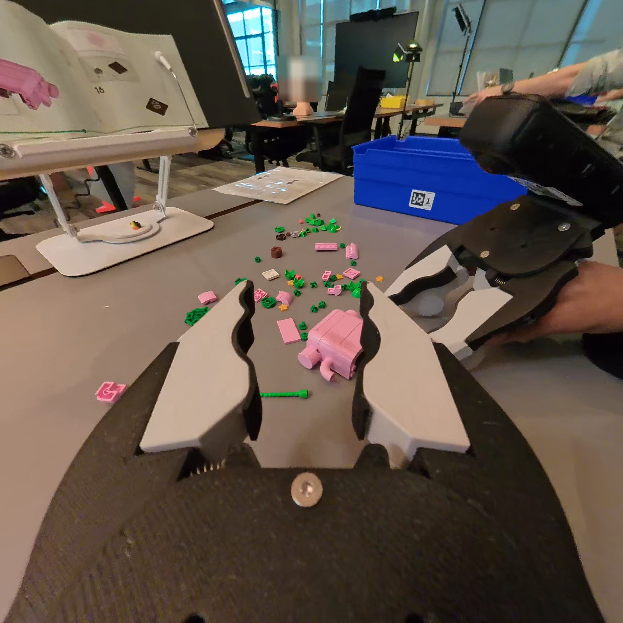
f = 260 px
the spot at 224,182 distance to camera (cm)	327.1
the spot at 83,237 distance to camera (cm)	40.1
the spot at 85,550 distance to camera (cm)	4.5
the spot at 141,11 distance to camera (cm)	31.7
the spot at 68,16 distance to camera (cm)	27.1
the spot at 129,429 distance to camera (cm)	6.4
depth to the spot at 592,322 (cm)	18.2
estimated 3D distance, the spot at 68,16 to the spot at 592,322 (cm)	55.4
